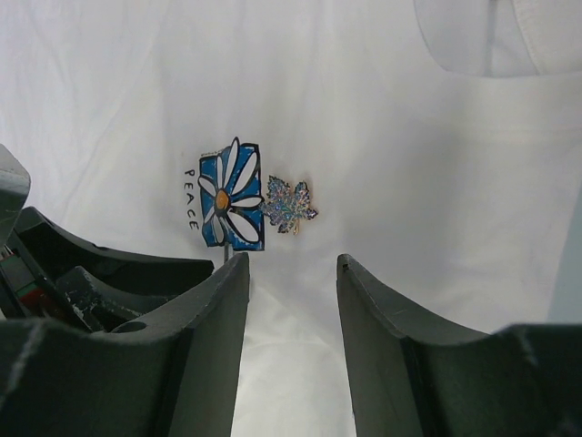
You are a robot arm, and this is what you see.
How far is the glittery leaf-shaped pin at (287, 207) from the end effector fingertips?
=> 0.089 m.
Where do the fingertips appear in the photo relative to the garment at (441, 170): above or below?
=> Below.
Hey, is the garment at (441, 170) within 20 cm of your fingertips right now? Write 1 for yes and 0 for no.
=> 1
